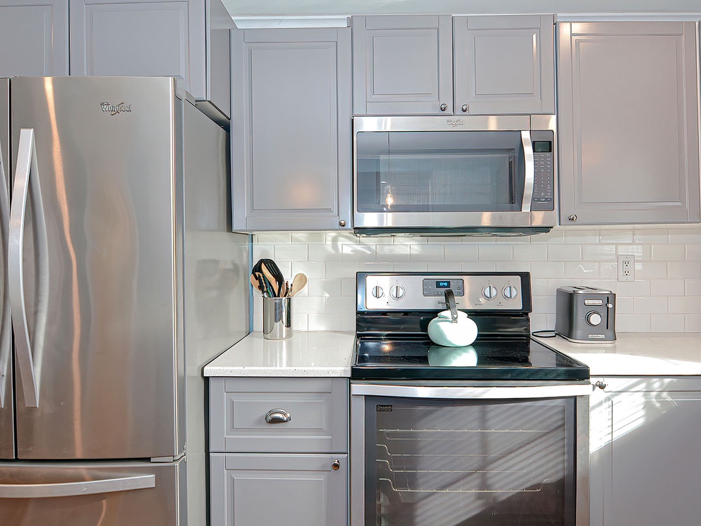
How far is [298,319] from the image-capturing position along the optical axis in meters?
2.43

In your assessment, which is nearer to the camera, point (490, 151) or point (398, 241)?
point (490, 151)

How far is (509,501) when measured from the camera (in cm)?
171

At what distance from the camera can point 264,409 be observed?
1.75m

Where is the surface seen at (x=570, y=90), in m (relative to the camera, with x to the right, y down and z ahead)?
(0.88, -0.70, 1.97)

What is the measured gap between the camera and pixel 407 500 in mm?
1719

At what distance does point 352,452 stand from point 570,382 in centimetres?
78

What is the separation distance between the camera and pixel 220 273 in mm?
1953

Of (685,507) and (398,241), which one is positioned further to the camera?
(398,241)

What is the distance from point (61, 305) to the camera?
1543 millimetres

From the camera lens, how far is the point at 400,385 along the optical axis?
168 centimetres

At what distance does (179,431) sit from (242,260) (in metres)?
0.86

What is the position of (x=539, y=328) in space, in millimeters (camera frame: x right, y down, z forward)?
(900, 311, 2355)

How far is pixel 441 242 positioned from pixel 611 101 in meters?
0.92

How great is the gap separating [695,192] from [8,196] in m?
2.46

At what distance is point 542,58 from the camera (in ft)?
6.46

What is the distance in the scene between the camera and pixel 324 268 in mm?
2411

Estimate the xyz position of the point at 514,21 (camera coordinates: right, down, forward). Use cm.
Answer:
(66, -97, 196)

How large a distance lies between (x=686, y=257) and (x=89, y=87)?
8.42 feet

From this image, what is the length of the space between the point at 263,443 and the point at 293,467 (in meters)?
0.13
